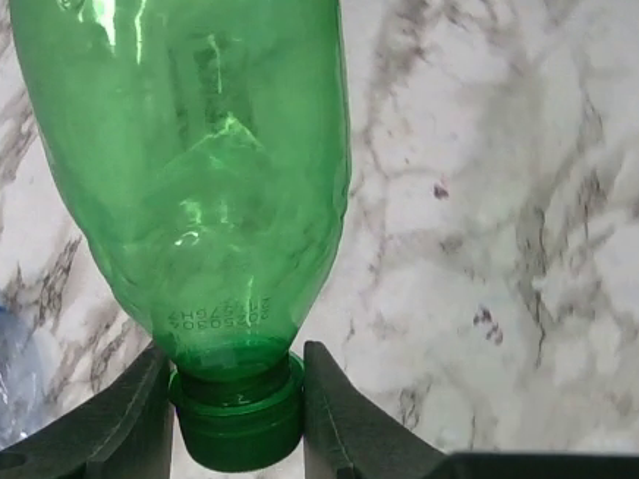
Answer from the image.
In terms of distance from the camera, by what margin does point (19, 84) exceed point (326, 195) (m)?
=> 0.394
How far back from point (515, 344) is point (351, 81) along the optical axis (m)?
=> 0.094
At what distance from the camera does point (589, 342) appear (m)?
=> 0.295
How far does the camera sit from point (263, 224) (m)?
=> 0.100
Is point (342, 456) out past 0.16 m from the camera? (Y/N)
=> N
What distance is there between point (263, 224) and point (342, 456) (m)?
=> 0.042
